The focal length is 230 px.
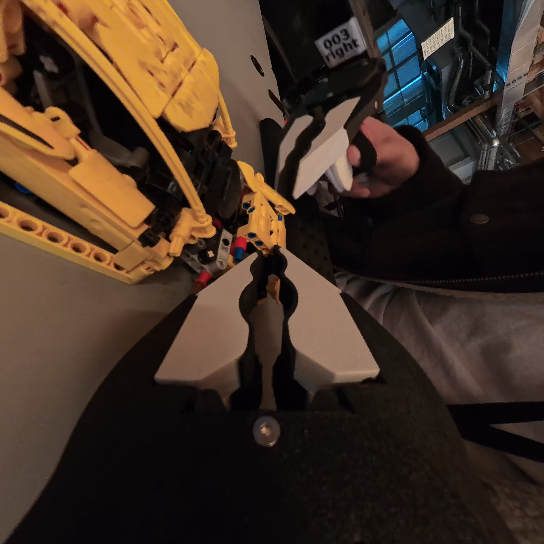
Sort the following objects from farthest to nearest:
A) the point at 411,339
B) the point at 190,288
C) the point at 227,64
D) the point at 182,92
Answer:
the point at 227,64
the point at 411,339
the point at 190,288
the point at 182,92

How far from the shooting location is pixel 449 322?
0.761ft

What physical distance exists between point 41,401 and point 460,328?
301 mm

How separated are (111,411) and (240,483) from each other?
37mm

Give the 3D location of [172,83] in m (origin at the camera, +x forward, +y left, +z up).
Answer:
(0.083, 0.036, 0.069)

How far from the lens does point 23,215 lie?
0.08 meters

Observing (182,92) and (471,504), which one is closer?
(471,504)

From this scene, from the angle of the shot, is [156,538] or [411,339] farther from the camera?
[411,339]

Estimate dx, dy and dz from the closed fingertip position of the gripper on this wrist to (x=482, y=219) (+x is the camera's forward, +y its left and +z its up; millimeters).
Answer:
(79, -214, 39)

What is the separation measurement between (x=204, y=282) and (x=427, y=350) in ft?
0.77

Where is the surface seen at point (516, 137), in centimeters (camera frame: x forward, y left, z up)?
(408.5, -438.4, 240.6)

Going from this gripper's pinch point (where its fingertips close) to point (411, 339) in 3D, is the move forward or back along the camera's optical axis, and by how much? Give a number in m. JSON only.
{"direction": "forward", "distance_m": 0.095}

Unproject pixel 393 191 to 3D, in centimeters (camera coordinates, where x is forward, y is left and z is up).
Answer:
(28.8, -15.4, 10.2)

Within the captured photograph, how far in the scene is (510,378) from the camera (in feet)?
0.62

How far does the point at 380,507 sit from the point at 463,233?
280mm

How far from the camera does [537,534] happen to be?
0.471ft

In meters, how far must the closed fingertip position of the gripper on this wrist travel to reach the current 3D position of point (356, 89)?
0.17

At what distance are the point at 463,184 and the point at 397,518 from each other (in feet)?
1.21

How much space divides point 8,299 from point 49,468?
58mm

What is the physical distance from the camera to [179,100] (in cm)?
8.5

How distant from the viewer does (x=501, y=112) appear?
12.583 feet

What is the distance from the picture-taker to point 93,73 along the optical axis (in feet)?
0.26

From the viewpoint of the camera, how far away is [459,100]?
4.88 metres

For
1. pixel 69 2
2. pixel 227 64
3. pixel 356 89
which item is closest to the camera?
pixel 69 2

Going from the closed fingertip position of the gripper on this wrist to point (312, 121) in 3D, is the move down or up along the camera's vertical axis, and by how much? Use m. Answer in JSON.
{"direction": "up", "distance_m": 0.124}

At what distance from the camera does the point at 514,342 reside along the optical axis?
0.639 ft

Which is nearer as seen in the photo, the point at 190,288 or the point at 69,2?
the point at 69,2
